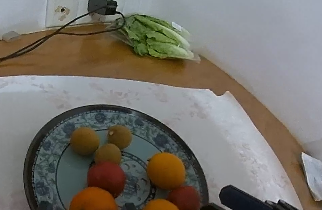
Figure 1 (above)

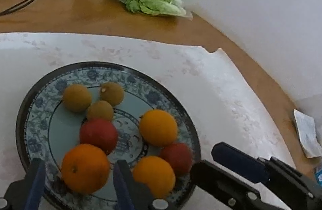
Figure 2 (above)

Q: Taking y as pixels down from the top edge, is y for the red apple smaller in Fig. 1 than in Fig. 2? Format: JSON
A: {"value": "no"}
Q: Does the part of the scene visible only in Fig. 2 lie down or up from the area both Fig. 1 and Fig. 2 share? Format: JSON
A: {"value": "down"}
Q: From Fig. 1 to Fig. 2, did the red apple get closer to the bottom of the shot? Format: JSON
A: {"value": "no"}
